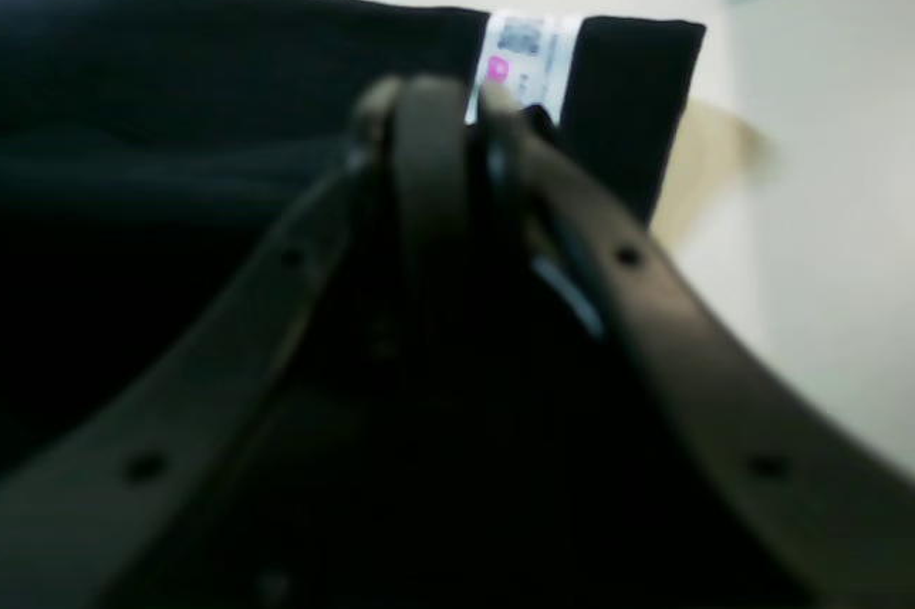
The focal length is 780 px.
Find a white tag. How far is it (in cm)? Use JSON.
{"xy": [529, 39], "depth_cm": 26.5}
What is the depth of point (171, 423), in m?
0.062
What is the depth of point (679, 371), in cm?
6.7
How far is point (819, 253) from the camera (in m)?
0.271
